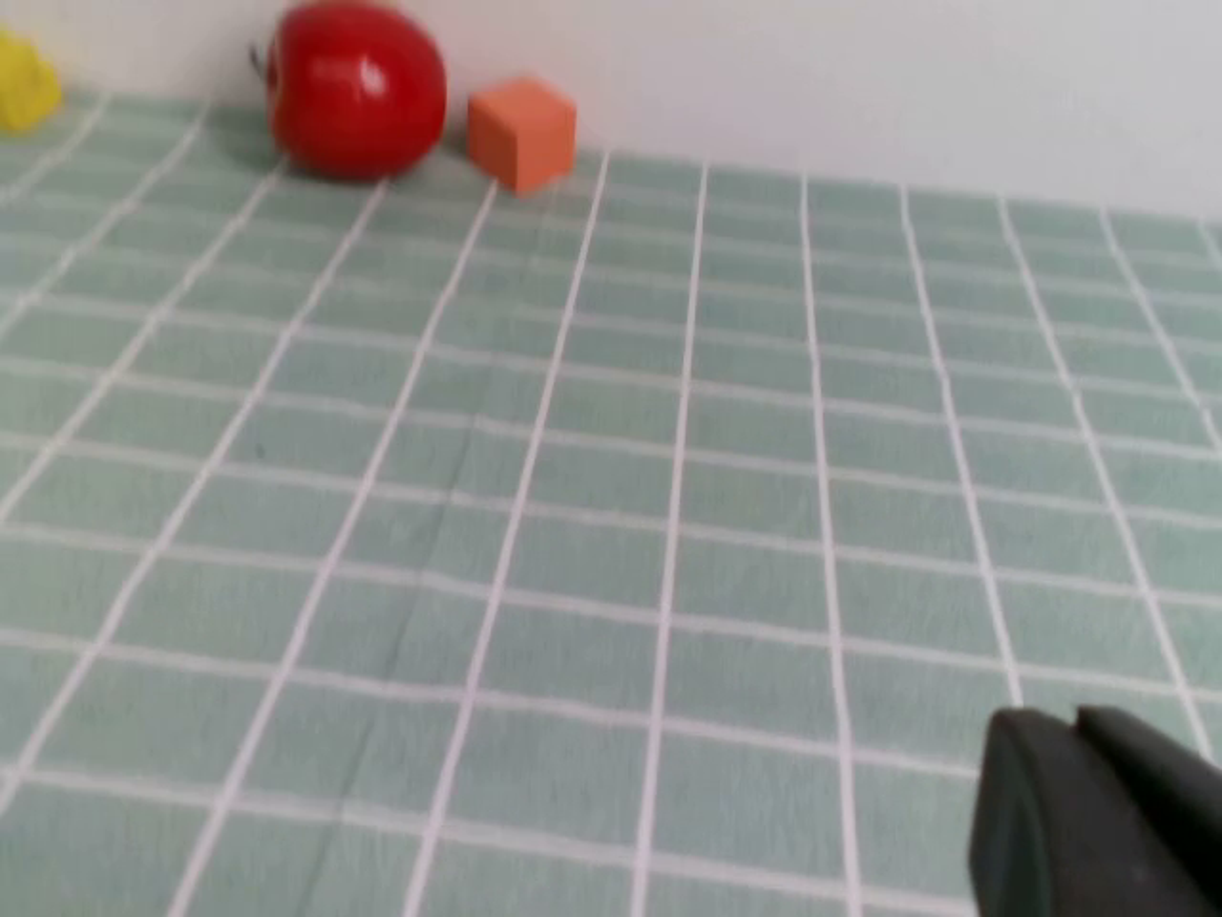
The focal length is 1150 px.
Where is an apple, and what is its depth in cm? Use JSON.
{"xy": [354, 75], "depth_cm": 46.9}
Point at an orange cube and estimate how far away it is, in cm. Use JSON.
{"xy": [520, 123], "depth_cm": 49.6}
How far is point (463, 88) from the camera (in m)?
0.537
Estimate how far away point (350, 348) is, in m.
0.403
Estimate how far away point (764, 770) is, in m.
0.277
